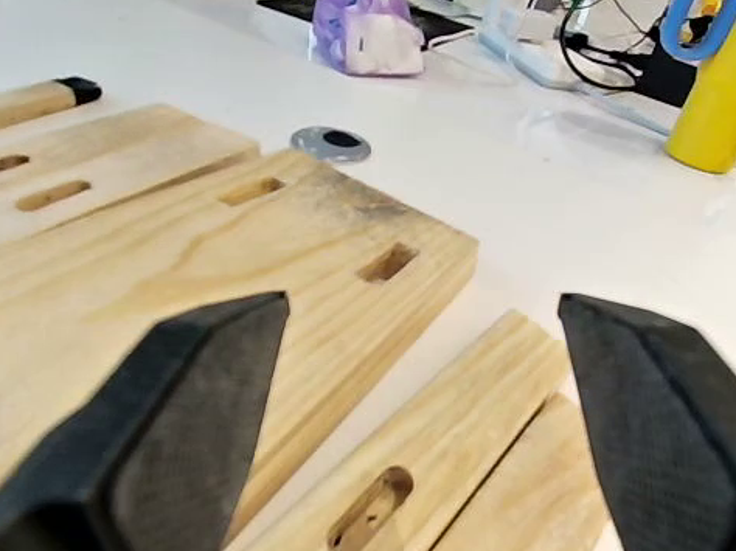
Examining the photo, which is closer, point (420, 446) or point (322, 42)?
point (420, 446)

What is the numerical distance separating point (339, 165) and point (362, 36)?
0.216m

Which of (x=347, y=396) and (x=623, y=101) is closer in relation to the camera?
(x=347, y=396)

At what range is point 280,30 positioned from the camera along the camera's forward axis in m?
0.568

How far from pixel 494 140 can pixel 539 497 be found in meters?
0.337

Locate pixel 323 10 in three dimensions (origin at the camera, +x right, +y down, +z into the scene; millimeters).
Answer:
(-47, -289, 529)

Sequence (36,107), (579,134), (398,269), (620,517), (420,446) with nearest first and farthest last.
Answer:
(620,517) < (420,446) < (398,269) < (36,107) < (579,134)

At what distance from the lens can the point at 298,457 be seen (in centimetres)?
15.4

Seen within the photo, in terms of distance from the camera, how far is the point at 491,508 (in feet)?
0.445

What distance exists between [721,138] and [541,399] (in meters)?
0.402

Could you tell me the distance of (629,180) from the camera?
0.391m

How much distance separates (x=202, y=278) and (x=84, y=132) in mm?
148

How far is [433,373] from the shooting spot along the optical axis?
198 mm

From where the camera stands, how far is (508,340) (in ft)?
0.624

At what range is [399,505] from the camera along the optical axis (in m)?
0.139

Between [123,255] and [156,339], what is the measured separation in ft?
0.462

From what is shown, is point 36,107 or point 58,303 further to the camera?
point 36,107

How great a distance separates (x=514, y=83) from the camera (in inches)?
22.33

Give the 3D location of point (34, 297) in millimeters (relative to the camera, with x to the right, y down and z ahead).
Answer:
(-115, 8, 174)

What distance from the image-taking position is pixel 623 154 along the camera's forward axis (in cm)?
43.9

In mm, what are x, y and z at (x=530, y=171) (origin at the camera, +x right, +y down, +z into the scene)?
(131, -84, 374)

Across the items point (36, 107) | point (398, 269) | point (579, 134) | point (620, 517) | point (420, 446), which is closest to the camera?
point (620, 517)

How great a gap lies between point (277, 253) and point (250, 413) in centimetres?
13.0
